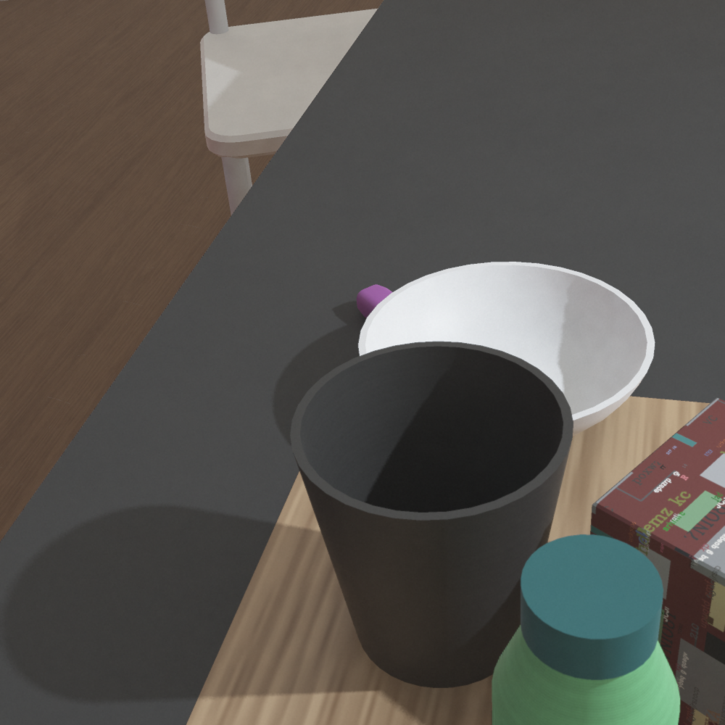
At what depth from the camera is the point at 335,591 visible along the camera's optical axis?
1.293 feet

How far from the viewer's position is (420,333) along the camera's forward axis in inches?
19.54

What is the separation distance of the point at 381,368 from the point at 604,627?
15.4 centimetres

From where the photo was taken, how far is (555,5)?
2.947 ft

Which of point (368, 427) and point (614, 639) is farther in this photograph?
point (368, 427)

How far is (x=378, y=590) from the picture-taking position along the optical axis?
1.070 feet

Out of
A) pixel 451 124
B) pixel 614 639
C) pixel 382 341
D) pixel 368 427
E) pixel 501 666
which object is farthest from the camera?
pixel 451 124

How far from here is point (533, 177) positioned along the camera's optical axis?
648 millimetres

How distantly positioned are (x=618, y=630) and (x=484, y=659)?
13.3 cm

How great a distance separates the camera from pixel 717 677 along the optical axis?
0.312m

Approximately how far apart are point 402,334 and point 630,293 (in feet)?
0.415

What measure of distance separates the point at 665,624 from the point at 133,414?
26.4 centimetres

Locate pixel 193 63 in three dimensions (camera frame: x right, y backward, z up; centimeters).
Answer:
(-44.3, -285.0, 78.3)

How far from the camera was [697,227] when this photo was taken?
23.08 inches

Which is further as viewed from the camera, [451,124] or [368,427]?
[451,124]

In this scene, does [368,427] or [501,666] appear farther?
[368,427]

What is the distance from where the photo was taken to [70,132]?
2.539 metres

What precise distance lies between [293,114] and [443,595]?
109.7cm

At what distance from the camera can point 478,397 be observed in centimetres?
36.5

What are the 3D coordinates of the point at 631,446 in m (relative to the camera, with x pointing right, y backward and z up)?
(0.110, -0.446, -0.034)

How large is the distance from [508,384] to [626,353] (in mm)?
126

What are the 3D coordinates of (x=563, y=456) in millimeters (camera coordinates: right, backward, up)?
(58, -312, -27)

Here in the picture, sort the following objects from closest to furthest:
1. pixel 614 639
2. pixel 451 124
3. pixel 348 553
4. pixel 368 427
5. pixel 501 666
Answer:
pixel 614 639 < pixel 501 666 < pixel 348 553 < pixel 368 427 < pixel 451 124
